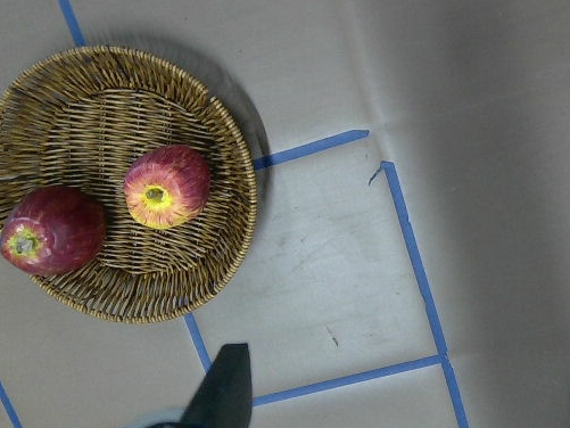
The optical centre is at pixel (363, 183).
Prompt: What would the coordinates of the streaked apple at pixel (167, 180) be in the camera's reference frame (x right, y up, z backward), in millimetres?
Response: (-157, 4, -426)

